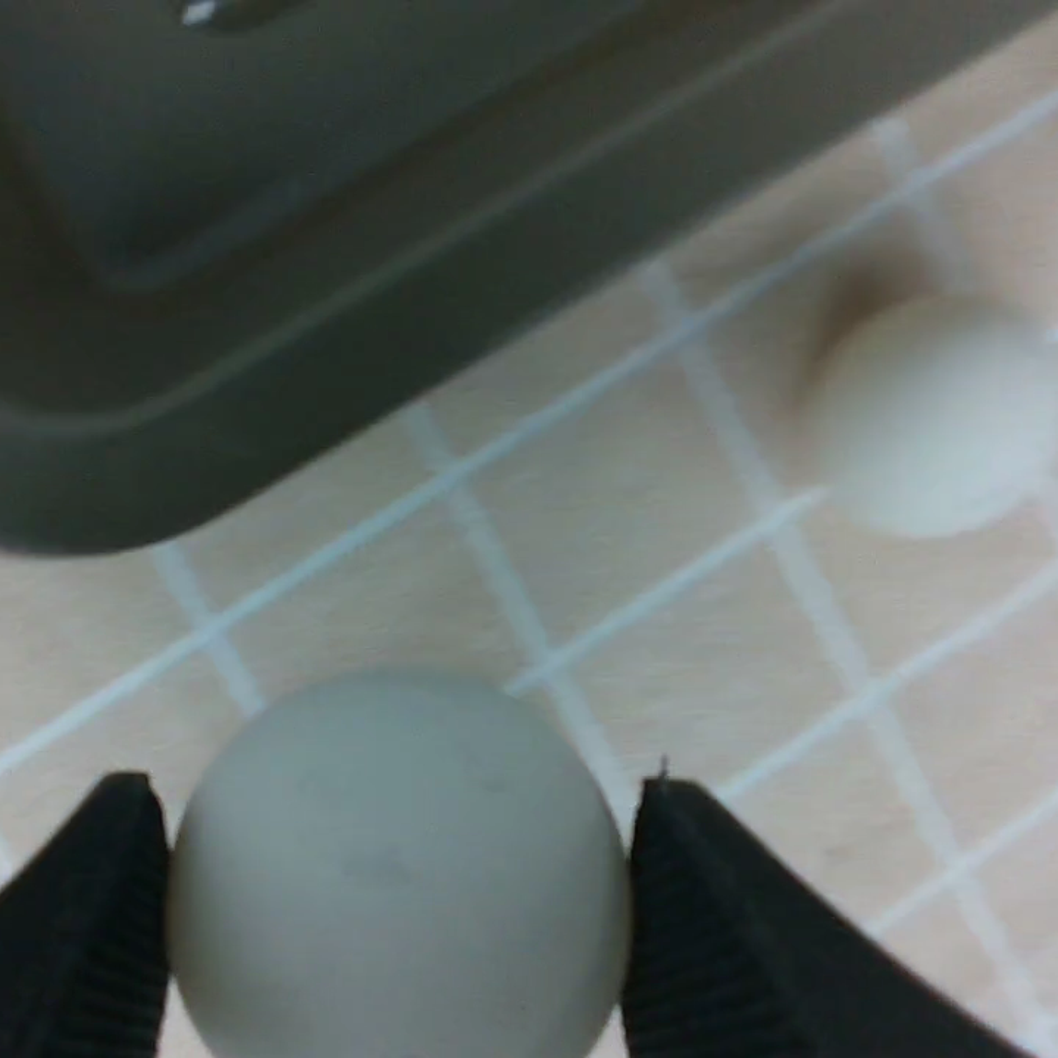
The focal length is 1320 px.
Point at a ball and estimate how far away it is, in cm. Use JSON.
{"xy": [400, 894], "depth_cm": 9.9}
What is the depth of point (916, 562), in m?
0.260
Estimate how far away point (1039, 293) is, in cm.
26.1
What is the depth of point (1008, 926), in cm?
26.7
